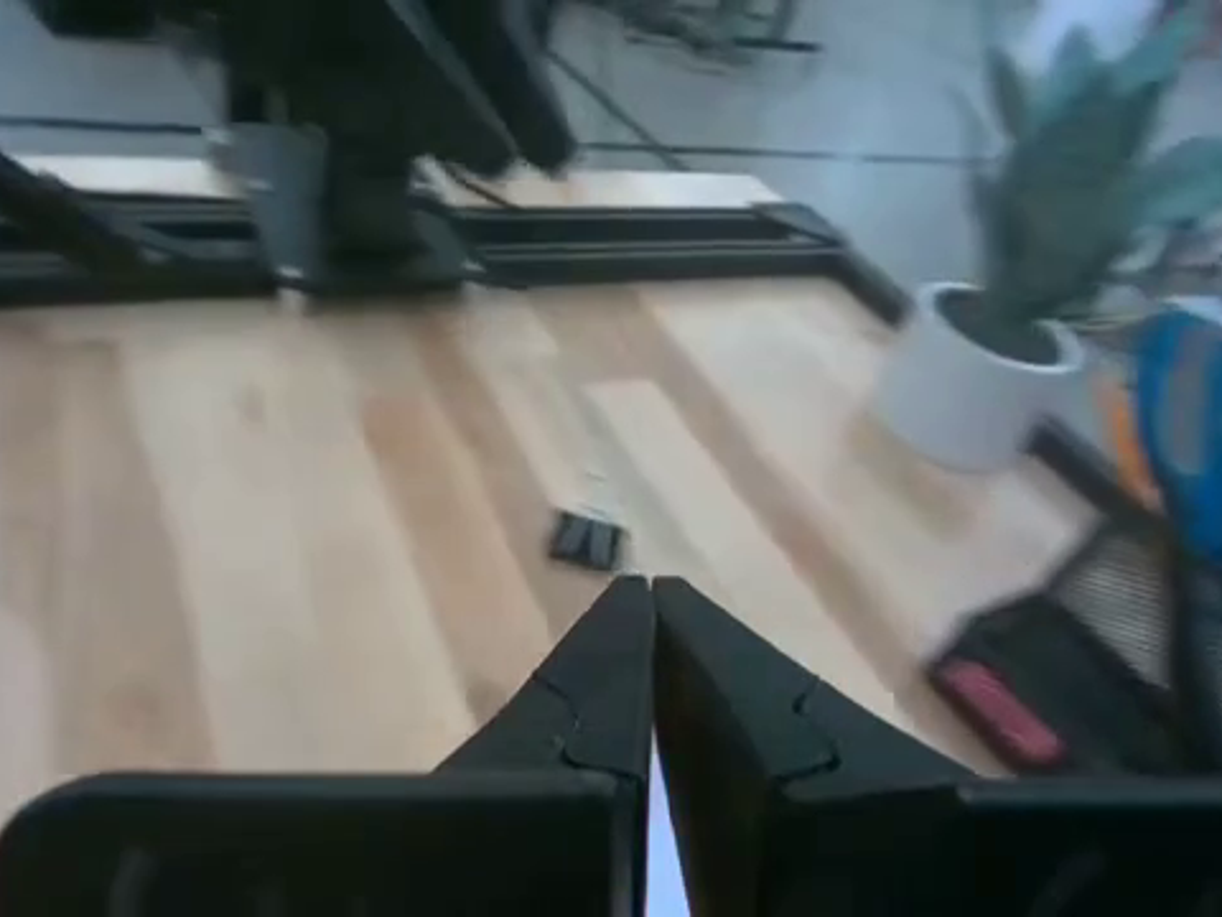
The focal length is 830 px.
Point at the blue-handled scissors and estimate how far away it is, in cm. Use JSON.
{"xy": [1205, 487], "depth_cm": 31.9}
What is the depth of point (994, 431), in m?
0.47
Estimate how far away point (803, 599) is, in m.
0.38
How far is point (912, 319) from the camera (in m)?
0.48
